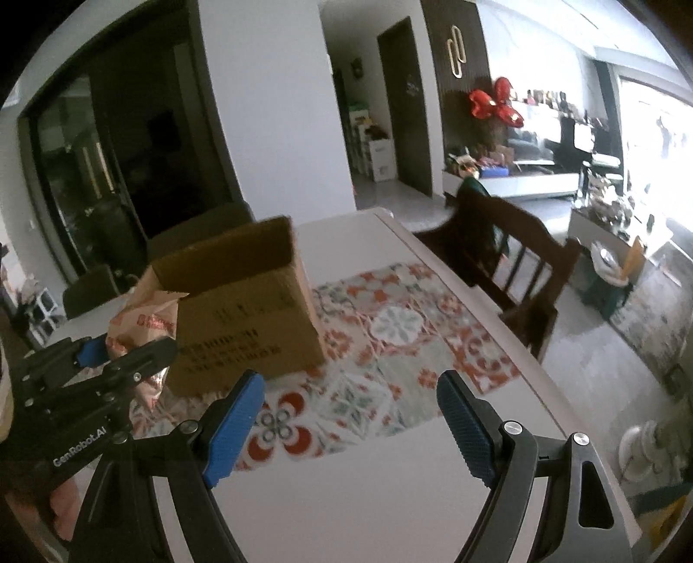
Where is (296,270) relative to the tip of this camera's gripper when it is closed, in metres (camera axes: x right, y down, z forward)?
(-0.053, -0.063, 0.118)

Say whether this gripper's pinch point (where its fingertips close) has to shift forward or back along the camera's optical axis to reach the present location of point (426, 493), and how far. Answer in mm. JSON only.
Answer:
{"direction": "forward", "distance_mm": 62}

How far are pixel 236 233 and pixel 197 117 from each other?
4.342ft

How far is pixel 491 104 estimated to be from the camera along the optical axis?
1722 mm

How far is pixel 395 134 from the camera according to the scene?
2.924m

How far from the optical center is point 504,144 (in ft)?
6.587

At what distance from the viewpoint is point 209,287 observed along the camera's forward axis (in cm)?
37.3

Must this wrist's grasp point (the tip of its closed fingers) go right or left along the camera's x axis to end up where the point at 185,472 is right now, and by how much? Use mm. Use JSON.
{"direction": "left", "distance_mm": 46}

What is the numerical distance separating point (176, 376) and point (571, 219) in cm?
217.1

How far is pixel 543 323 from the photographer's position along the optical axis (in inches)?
15.49

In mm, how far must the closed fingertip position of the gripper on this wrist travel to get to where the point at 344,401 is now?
177

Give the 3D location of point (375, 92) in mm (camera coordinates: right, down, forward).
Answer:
(337, -2832, 2855)

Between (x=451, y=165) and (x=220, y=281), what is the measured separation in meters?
2.337

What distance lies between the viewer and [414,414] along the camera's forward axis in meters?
0.260

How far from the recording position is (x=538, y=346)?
424mm

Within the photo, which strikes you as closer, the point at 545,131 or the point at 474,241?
the point at 474,241

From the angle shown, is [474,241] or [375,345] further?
[474,241]

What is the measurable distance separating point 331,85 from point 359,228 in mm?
1018

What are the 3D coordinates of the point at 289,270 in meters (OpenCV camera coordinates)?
(-0.056, -0.025, 0.237)

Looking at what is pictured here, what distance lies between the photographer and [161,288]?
0.342 metres

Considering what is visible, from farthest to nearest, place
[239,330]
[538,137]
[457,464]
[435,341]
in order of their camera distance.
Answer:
[538,137], [435,341], [239,330], [457,464]

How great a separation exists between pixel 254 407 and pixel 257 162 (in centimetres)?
138.7

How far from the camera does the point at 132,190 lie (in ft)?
3.693

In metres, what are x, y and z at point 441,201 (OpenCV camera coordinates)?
(0.935, -1.005, 2.527)

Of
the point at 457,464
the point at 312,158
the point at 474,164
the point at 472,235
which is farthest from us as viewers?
the point at 474,164

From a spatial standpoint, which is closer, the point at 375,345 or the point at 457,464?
the point at 457,464

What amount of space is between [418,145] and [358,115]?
1.396 m
